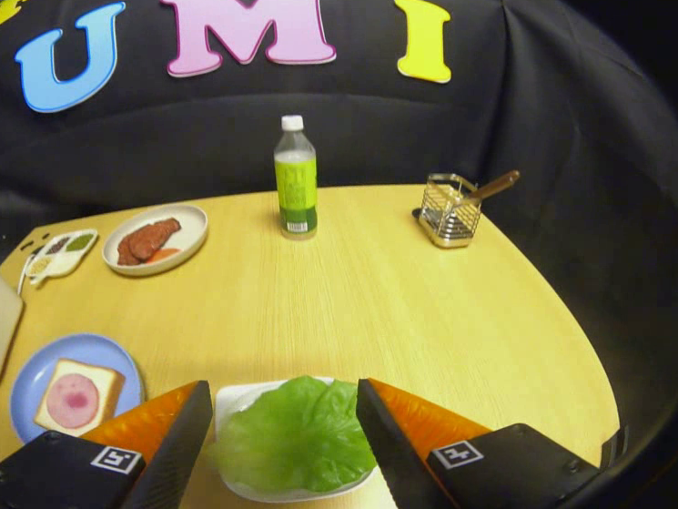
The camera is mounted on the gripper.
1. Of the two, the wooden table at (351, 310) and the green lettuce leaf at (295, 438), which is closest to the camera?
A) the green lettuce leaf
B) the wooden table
A
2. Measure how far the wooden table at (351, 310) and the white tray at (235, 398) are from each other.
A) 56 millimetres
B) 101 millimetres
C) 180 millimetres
C
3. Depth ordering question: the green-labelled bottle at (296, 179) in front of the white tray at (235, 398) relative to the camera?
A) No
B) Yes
A
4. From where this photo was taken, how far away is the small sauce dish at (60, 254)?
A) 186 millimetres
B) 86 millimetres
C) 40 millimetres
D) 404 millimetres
D
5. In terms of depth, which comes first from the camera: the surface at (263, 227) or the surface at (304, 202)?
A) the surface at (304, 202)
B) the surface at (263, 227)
A
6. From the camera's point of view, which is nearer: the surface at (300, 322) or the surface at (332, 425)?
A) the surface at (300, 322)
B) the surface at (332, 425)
B
